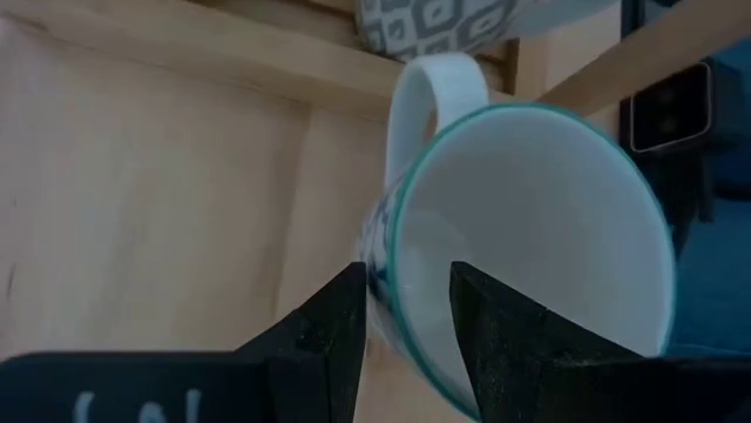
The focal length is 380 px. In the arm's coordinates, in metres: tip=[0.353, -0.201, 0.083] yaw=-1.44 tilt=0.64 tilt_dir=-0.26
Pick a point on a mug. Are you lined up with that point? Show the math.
Mug: pixel (522, 200)
Where the gripper would land if lowered straight down: (351, 293)
Offset right in the image ~ 0.045 m
Offset up in the image ~ 0.029 m
Image right, in the arm's axes = (cos(yaw), sin(yaw)) = (cos(-1.44), sin(-1.44)) = (0.130, -0.991)
Image up, in the arm's axes = (-sin(yaw), cos(yaw)) = (0.991, 0.130)
Move = offset right * image right + offset up * image up = 0.045 * (0.130, -0.991) + 0.029 * (0.991, 0.130) = (0.035, -0.041) m
Goal = tip + move = (0.353, -0.201) + (0.035, -0.041) = (0.388, -0.242) m
Distance to move = sqrt(0.035**2 + (-0.041)**2) = 0.054 m
Lined up (within 0.02 m)? 0.054 >= 0.02, so no
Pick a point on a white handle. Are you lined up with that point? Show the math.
White handle: pixel (441, 82)
Where the gripper would land if lowered straight down: (351, 293)
Offset right in the image ~ 0.007 m
Offset up in the image ~ 0.059 m
Image right, in the arm's axes = (cos(yaw), sin(yaw)) = (cos(-1.44), sin(-1.44)) = (0.130, -0.991)
Image up, in the arm's axes = (-sin(yaw), cos(yaw)) = (0.991, 0.130)
Move = offset right * image right + offset up * image up = 0.007 * (0.130, -0.991) + 0.059 * (0.991, 0.130) = (0.059, 0.001) m
Goal = tip + move = (0.353, -0.201) + (0.059, 0.001) = (0.412, -0.200) m
Distance to move = sqrt(0.059**2 + 0.001**2) = 0.059 m
Lined up (within 0.02 m)? 0.059 >= 0.02, so no
